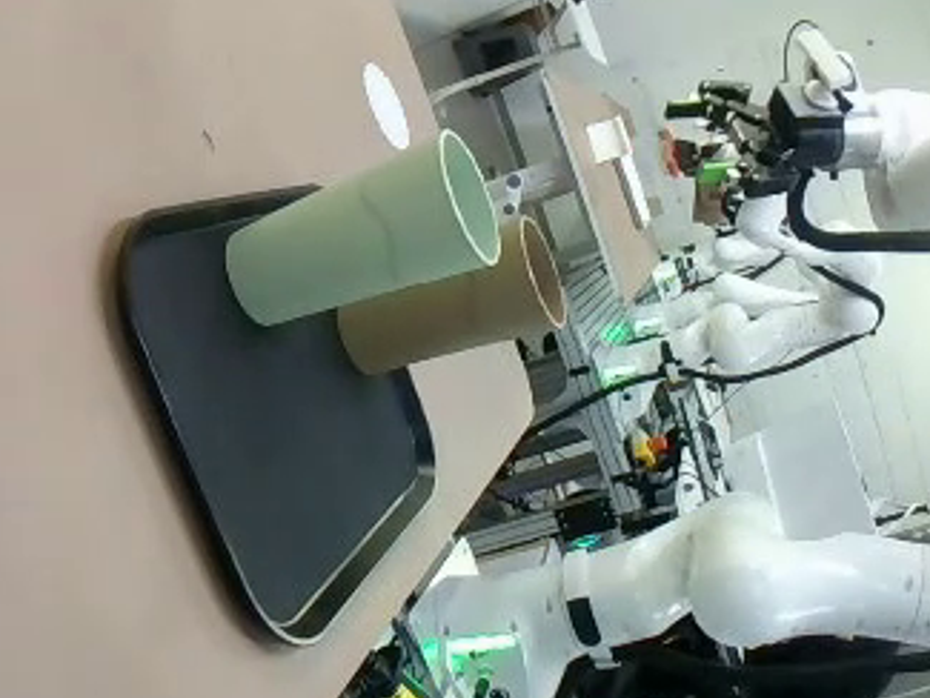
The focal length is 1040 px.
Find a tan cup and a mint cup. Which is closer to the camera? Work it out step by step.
Tan cup: pixel (496, 304), depth: about 72.0 cm
Mint cup: pixel (407, 221), depth: about 58.3 cm
Comparison: 58.3 < 72.0
Closer to the camera: mint cup
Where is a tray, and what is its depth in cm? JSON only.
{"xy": [304, 456], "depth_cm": 66.4}
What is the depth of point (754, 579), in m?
1.018
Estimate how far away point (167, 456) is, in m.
0.521
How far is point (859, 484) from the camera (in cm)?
256.0
